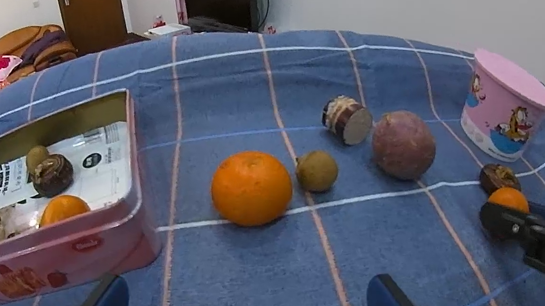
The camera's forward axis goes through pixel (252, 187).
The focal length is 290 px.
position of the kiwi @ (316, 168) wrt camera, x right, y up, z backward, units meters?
(0.043, 0.016, -0.174)
